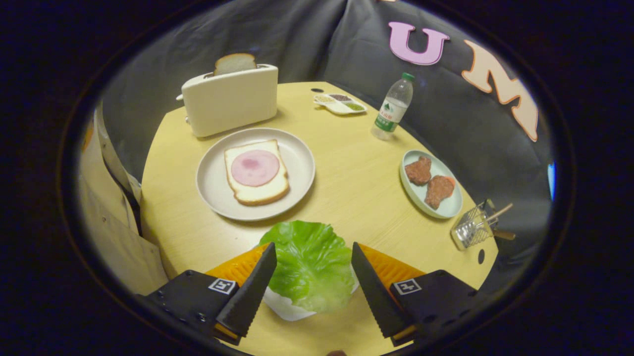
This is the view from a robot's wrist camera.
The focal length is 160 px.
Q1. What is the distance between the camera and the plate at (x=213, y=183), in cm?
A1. 23.0 cm

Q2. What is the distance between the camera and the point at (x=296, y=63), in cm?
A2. 62.3 cm

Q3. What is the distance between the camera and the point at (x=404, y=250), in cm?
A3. 23.4 cm

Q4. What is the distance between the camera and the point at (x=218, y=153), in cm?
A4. 25.5 cm

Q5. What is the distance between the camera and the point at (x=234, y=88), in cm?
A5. 23.1 cm

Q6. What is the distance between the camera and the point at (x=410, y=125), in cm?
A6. 51.9 cm

